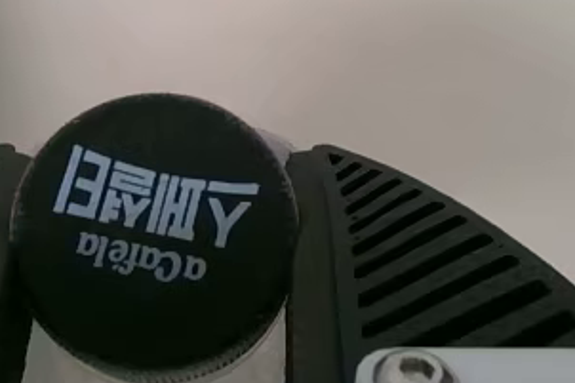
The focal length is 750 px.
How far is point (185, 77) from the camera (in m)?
0.317
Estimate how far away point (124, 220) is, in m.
0.100
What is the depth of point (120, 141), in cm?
10.5
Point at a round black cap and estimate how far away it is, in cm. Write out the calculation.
Location: (155, 214)
Endpoints: (127, 375), (178, 96)
Apparent span = sqrt((178 - 127)^2 + (375 - 96)^2) = 284 px
True span ≈ 3.9 cm
Depth = focal length * true span / apparent span = 750 * 3.9 / 284 = 10.3 cm
